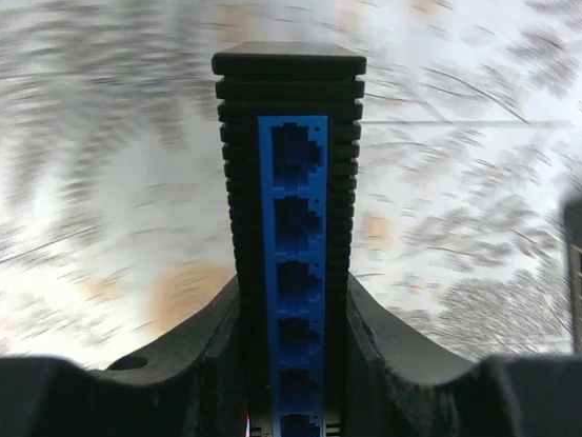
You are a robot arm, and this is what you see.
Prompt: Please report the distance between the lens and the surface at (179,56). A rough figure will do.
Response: Approx. 0.17 m

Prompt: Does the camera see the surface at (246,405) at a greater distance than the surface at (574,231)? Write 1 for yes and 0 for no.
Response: 0

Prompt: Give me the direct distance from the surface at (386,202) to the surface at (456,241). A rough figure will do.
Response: Approx. 0.04 m

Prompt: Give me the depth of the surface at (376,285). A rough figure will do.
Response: Approx. 0.22 m

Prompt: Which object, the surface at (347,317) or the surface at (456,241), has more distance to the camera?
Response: The surface at (456,241)

